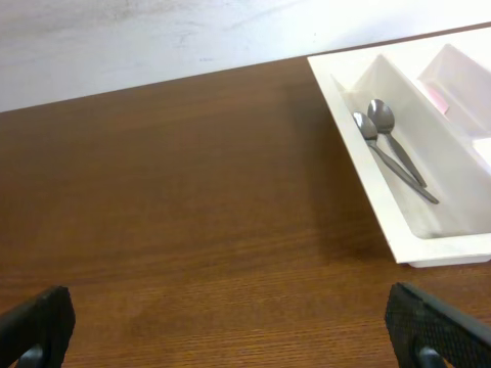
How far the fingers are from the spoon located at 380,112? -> Approximately 13.6 in.
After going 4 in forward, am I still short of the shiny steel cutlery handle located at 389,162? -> Yes.
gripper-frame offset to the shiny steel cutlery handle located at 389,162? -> Using the gripper's own axes, the move from the fingertips to the shiny steel cutlery handle located at 389,162 is 6.3 in to the right, 2.2 in down and 9.6 in forward.
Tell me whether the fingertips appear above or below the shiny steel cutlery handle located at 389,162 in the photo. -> In the photo, the fingertips are below the shiny steel cutlery handle located at 389,162.
